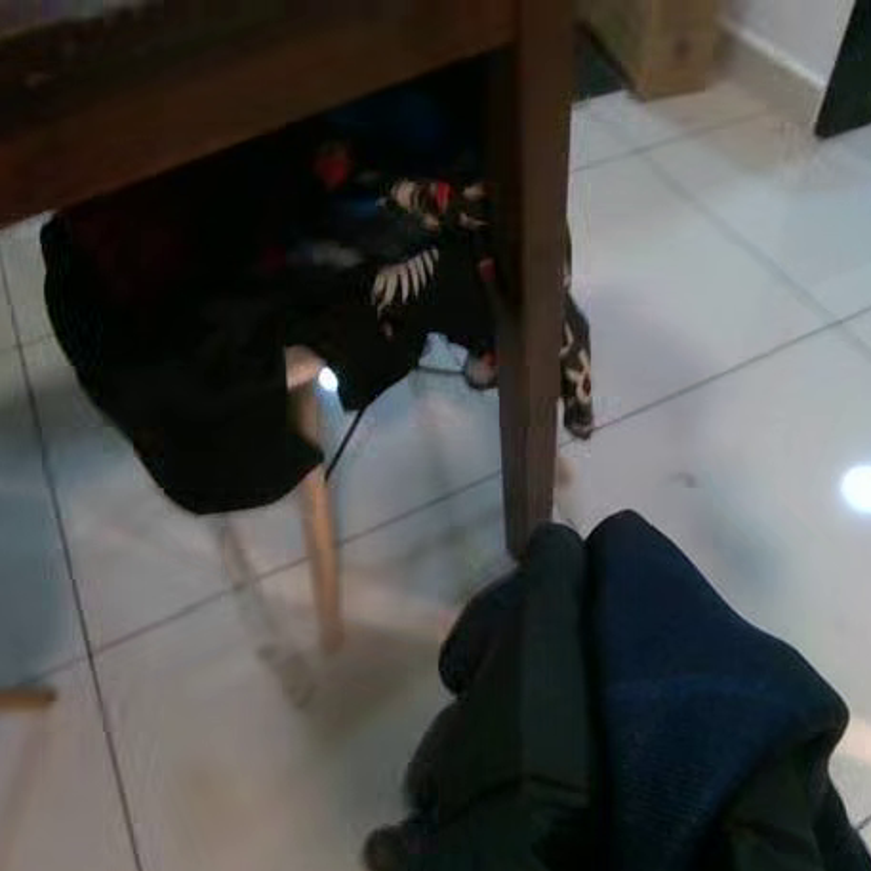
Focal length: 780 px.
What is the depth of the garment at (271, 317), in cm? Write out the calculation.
Real size ≈ 32.3 cm
Opposite edges: (85, 386), (486, 239)
Size in the image = √((486 - 85)² + (386 - 239)²) = 427 px
Distance = focal length · real size / size in the image = 780 · 32.3 / 427 = 59.0 cm
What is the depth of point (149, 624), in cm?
86.4
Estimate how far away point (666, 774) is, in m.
0.063
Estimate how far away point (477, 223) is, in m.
0.557
